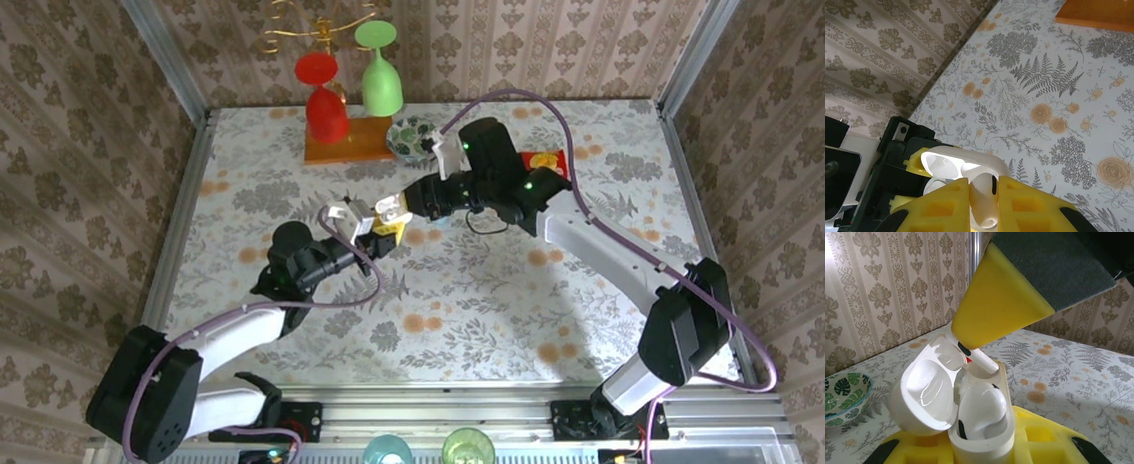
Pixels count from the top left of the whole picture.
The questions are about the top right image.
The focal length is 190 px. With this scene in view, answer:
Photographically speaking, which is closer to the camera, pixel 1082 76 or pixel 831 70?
pixel 1082 76

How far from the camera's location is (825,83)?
511 mm

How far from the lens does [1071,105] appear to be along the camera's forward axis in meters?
0.33

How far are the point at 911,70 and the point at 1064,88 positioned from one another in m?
0.48

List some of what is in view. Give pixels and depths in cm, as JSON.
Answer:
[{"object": "earbud", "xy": [984, 203], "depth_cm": 8.2}]

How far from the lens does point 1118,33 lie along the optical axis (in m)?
0.33

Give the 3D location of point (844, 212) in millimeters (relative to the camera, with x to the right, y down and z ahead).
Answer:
(-246, 174, 337)

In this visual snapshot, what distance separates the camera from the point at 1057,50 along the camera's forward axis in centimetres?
39.0

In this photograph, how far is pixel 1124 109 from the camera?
284mm

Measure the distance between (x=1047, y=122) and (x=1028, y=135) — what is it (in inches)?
1.70

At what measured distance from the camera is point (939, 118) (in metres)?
0.53

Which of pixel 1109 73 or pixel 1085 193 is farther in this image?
pixel 1109 73

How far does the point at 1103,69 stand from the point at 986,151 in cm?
26.5

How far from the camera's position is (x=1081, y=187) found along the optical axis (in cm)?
27.8

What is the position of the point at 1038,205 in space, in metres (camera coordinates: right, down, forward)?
(0.021, 0.034, 0.070)

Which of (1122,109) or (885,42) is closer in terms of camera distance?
(1122,109)

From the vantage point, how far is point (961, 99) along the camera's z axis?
504mm

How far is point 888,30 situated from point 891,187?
52.4 centimetres
